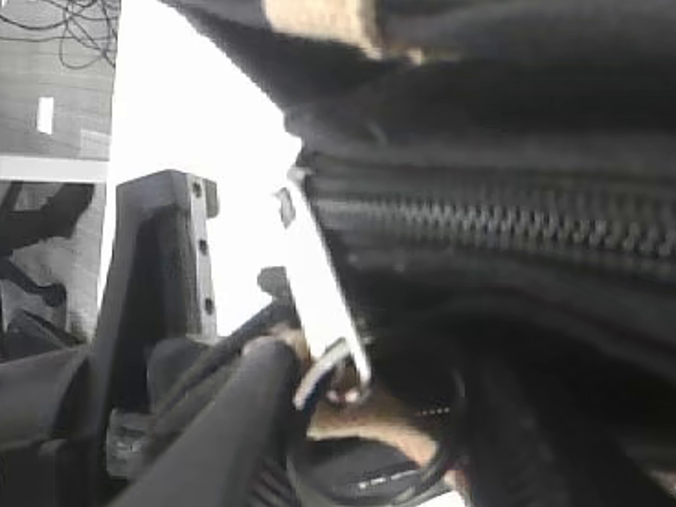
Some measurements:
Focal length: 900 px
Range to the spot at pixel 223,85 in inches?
18.3

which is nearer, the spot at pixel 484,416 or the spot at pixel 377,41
spot at pixel 377,41

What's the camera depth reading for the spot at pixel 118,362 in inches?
8.4

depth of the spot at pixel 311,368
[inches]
4.4

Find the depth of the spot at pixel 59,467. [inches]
8.0

